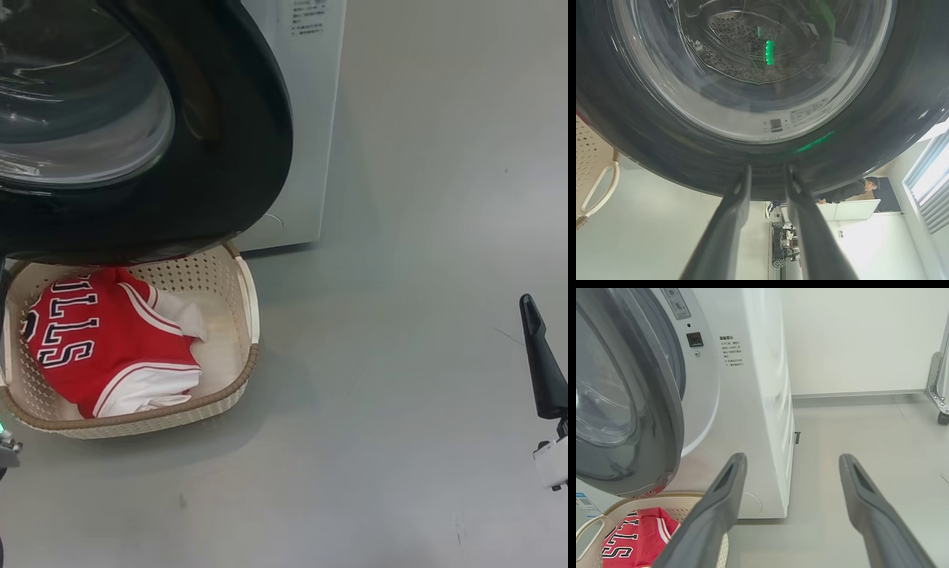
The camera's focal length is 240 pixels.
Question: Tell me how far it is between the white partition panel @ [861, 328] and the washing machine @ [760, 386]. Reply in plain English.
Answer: My estimate is 0.66 metres.

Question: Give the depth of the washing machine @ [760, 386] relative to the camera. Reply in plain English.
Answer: Looks like 0.39 metres.

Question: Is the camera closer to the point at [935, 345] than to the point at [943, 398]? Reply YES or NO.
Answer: YES.

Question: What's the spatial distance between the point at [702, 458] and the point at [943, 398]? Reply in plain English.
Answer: Roughly 1.03 metres in a straight line.

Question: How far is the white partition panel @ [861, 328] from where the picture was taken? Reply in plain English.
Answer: Roughly 0.85 metres from the viewpoint.

